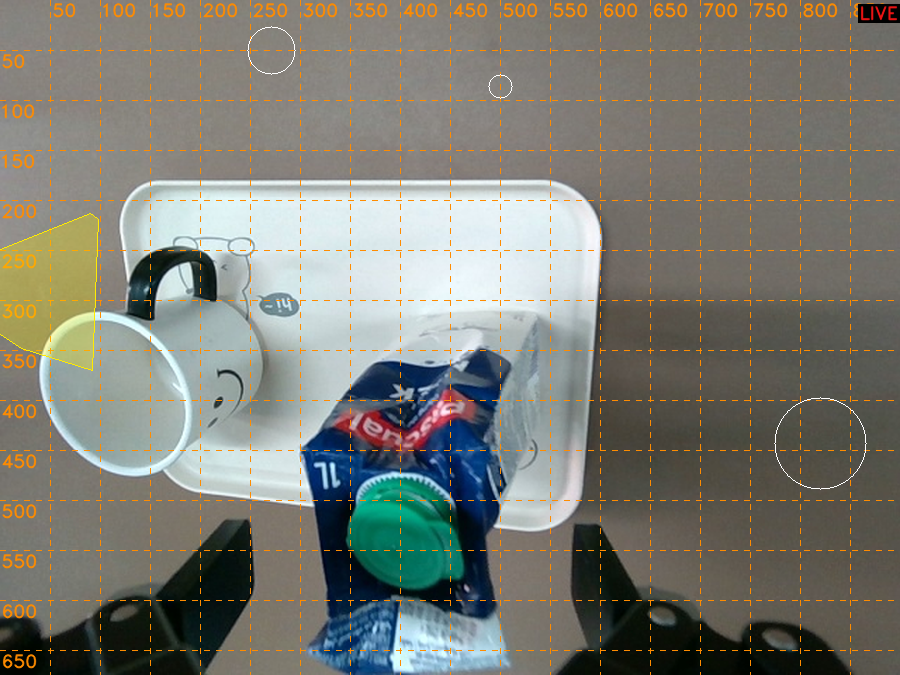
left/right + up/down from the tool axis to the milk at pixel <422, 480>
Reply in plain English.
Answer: 0.2 cm to the right and 2.3 cm up to line up with the milk at pixel <422, 480>.
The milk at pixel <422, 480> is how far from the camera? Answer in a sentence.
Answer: It's 14.9 cm away.
